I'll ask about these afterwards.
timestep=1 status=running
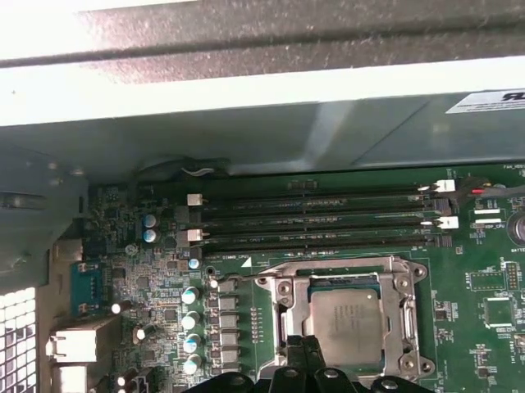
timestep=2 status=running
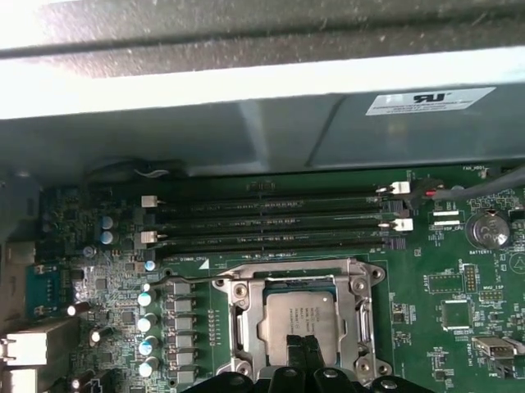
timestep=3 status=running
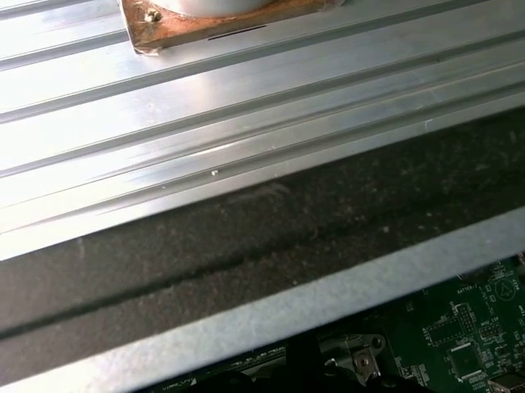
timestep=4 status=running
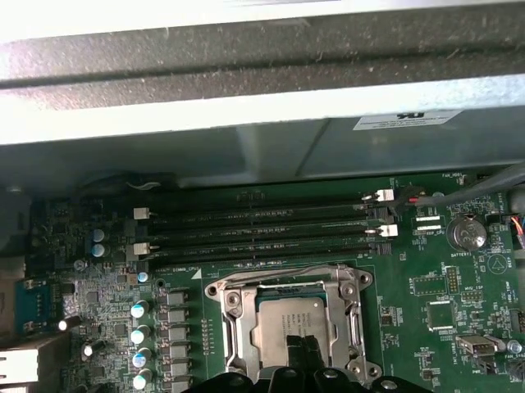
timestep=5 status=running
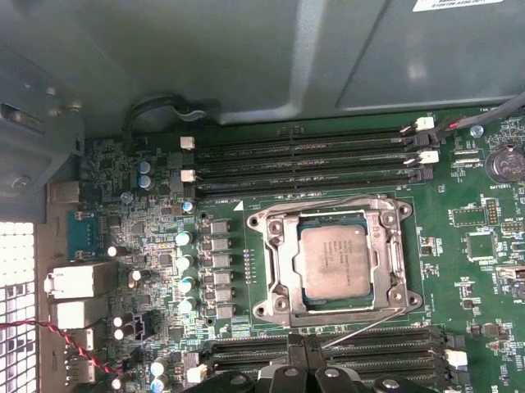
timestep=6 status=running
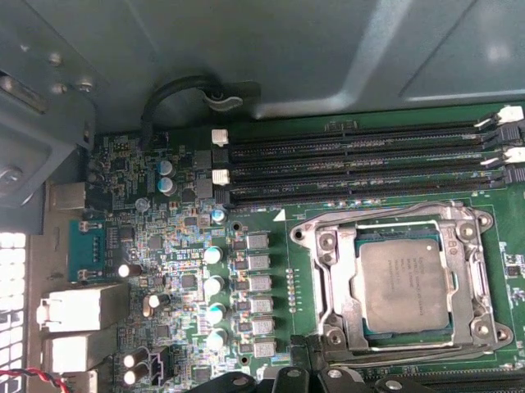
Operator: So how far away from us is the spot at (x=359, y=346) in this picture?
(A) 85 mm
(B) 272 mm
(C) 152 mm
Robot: (C)
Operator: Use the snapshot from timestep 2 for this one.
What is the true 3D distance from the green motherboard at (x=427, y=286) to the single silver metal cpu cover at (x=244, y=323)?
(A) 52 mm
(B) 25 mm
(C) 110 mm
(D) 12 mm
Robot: (C)
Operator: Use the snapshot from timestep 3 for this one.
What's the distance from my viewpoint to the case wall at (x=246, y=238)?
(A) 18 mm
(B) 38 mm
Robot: (B)
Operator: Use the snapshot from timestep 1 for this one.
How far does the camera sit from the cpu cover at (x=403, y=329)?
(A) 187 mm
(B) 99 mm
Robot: (A)
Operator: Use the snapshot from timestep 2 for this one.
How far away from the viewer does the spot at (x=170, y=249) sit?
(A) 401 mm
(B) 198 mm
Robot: (B)
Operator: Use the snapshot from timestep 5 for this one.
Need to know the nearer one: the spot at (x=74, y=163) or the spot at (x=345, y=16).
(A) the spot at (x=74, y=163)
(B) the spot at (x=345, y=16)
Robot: (B)
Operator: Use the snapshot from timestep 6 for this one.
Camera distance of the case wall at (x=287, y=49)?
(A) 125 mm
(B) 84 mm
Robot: (A)
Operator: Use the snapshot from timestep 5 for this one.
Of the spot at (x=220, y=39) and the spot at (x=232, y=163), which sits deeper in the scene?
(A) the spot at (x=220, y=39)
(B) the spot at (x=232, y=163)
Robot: (B)
